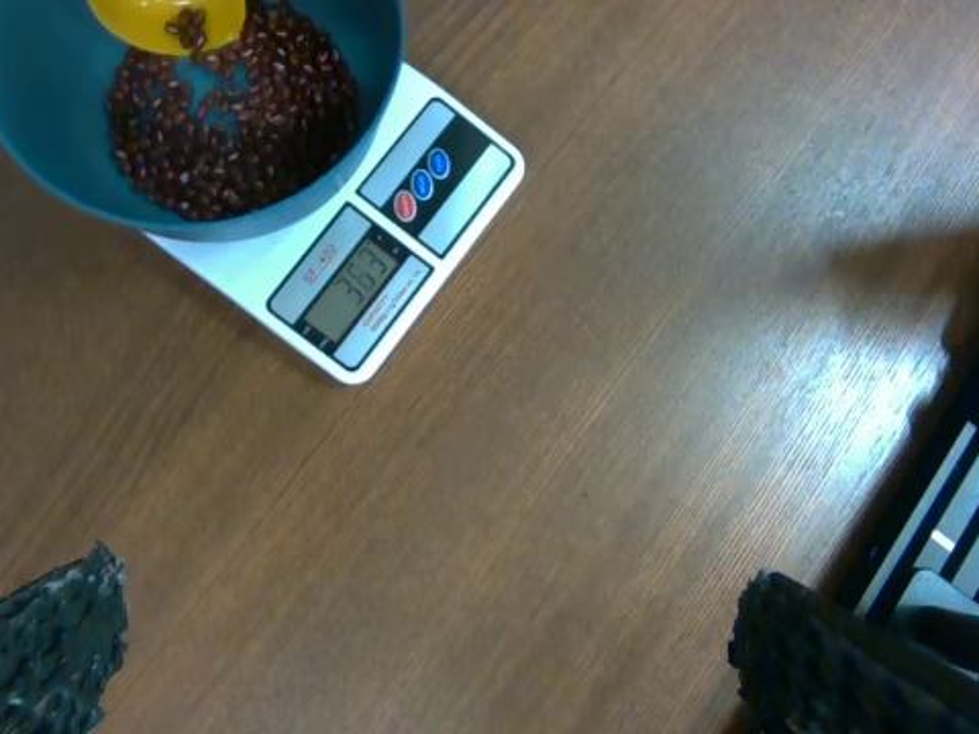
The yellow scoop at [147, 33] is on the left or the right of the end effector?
left
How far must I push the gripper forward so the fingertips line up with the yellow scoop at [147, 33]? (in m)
approximately 0.264 m
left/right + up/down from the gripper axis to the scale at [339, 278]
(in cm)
left: 5.1 cm and down: 3.3 cm
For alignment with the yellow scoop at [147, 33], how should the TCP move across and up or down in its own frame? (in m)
left: 0.134 m and up: 0.077 m
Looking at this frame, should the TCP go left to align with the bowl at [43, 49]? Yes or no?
yes
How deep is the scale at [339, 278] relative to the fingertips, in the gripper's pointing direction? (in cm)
approximately 24.4 cm
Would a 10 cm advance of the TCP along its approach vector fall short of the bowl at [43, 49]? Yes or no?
yes
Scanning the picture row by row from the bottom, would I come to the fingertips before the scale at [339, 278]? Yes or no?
yes
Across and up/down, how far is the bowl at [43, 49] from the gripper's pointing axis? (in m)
left: 0.171 m and up: 0.071 m
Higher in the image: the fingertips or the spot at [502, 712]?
the fingertips
